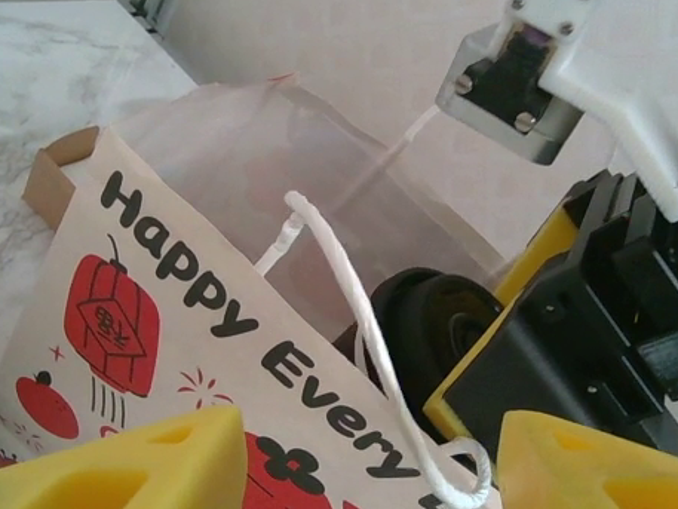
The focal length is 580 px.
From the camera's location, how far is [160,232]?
189mm

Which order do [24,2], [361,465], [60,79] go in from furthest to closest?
[24,2]
[60,79]
[361,465]

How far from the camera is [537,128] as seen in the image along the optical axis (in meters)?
0.157

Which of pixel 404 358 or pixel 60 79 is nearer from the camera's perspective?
pixel 404 358

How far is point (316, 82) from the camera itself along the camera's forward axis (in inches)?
27.13

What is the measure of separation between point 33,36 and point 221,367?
0.518m

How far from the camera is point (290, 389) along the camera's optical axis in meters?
0.194

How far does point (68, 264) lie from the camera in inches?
8.58

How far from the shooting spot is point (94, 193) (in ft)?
0.639

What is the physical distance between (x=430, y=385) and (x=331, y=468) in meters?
0.047

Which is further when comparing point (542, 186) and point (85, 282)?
point (542, 186)

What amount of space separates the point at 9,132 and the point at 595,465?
536mm

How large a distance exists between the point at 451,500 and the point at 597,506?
12.1 centimetres

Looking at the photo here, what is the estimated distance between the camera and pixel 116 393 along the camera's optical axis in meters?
0.240

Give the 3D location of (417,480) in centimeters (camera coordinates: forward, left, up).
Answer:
(19.0, -2.6, -7.4)

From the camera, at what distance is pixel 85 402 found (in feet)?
0.835

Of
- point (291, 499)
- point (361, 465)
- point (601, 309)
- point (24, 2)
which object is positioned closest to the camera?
point (601, 309)

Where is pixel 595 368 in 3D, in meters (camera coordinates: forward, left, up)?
(0.143, -0.065, -0.029)

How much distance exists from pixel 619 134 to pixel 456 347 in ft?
0.322

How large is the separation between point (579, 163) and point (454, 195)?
0.139 meters

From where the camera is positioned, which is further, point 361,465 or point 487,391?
point 361,465

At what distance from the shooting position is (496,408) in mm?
157

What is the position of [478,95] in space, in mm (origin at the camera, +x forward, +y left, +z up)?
(160, -39, 44)
